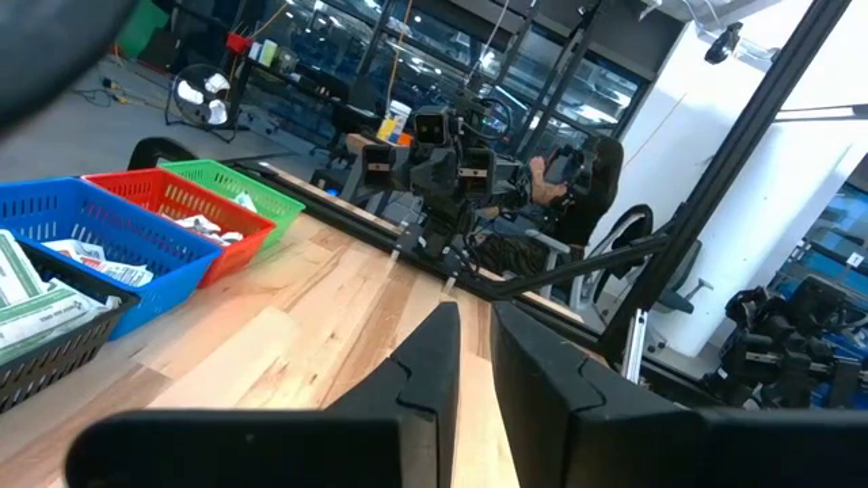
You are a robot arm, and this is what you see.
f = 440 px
Input: Whether the blue bin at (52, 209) is to the gripper's right. Answer in JSON.
Output: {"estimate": false}
Input: How far ahead, along the approach direction, is the blue bin from the gripper fingers? In centimeters, please. No need to be exact. Answer in JSON.
Output: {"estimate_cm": 27}
